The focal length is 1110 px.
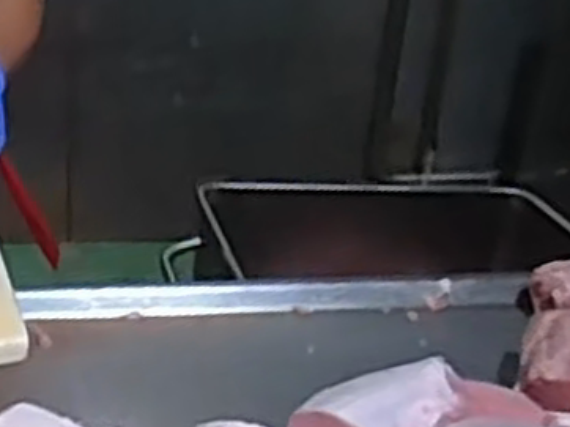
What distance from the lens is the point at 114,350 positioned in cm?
139.4

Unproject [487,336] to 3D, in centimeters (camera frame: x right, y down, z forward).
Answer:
(25.7, 15.7, 147.9)

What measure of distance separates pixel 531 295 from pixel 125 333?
1.811 feet

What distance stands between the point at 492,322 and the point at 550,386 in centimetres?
29.5

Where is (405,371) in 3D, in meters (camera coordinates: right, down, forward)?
(0.119, 0.157, 1.147)

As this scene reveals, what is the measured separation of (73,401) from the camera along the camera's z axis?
53.69 inches

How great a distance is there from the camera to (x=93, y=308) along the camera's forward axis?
4.664 ft

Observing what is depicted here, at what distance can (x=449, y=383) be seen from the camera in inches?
45.22

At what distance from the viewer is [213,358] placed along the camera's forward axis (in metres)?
1.42

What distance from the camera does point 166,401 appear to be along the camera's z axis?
1.40 metres

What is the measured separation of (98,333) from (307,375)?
268mm

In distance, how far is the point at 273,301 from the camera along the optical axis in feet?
4.83

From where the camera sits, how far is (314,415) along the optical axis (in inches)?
43.23

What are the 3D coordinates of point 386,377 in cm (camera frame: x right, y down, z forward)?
(10.0, 16.3, 114.3)

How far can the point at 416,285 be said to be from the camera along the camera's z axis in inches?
60.60

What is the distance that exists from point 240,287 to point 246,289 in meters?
0.01
